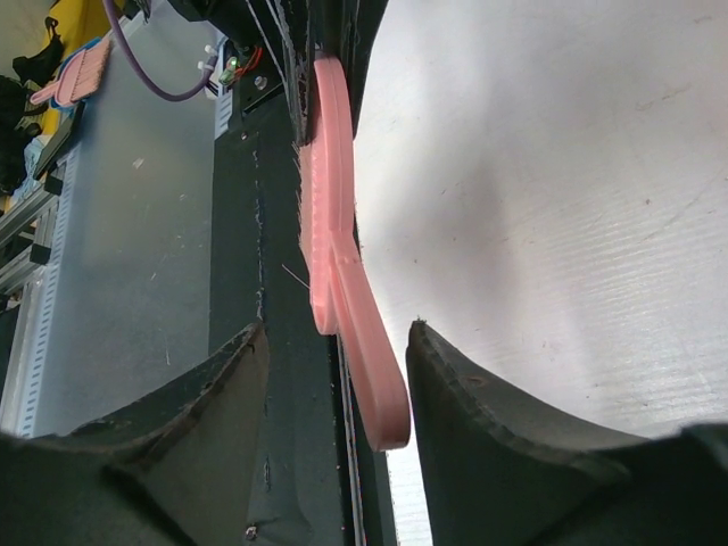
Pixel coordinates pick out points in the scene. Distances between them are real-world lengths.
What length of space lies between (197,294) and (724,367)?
0.39 m

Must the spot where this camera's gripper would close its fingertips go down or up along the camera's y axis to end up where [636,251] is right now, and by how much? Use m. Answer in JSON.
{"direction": "up", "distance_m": 0.030}

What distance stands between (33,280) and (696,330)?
2.655 feet

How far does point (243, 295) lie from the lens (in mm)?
413

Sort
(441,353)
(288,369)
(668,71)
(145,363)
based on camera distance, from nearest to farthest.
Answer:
(441,353) → (668,71) → (288,369) → (145,363)

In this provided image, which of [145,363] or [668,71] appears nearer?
[668,71]

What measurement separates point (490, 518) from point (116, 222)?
63.3cm

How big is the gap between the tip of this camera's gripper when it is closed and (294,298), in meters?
0.23

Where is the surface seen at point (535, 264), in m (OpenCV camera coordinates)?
(0.095, -0.005, 0.278)

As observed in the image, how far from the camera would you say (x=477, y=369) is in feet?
0.35

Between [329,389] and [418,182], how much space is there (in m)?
0.15

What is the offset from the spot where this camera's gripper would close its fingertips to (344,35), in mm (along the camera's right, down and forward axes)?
(1, -104, 27)

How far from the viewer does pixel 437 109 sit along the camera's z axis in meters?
0.35

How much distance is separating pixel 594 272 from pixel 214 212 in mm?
349

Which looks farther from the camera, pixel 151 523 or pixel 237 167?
pixel 237 167

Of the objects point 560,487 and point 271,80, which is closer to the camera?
point 560,487

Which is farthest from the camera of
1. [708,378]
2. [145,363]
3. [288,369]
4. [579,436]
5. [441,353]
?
[145,363]

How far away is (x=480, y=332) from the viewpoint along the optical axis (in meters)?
0.28

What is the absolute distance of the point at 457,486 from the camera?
0.280 ft

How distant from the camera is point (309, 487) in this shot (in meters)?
0.32

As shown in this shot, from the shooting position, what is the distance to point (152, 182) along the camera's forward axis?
575 millimetres

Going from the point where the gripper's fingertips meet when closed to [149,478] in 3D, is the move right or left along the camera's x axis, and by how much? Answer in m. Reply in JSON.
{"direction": "left", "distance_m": 0.017}

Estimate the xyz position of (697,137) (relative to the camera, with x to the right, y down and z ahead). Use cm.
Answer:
(16.5, -6.7, 25.0)

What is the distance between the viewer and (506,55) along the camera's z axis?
331 mm

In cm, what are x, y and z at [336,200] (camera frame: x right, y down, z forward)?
(-1.0, -2.5, 17.1)

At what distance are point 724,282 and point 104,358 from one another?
1.767 ft

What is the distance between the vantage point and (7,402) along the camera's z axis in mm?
630
